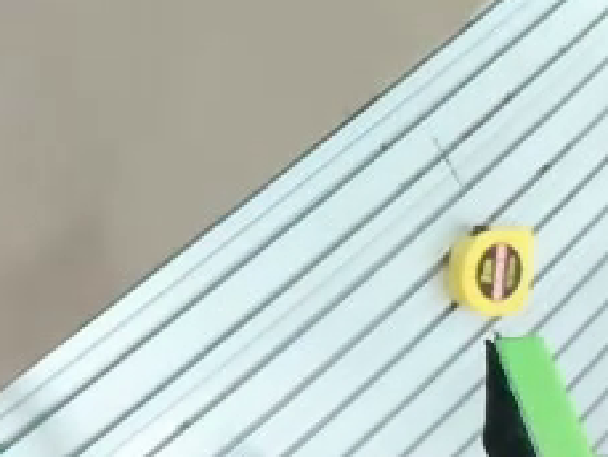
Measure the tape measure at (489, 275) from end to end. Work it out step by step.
True span ≈ 5.7 cm
Edge pixels: (489, 229), (489, 314)
Span in pixels = 314 - 229 = 85 px
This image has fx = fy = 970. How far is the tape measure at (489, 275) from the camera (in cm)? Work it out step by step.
Distance = focal length · true span / span in pixels = 970 · 5.7 / 85 = 65.0 cm
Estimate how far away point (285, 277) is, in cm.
59.5
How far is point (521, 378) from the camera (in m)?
0.127
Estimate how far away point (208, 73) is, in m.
0.430
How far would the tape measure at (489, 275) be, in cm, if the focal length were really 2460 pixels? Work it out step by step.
Distance = focal length · true span / span in pixels = 2460 · 5.7 / 85 = 165.0 cm
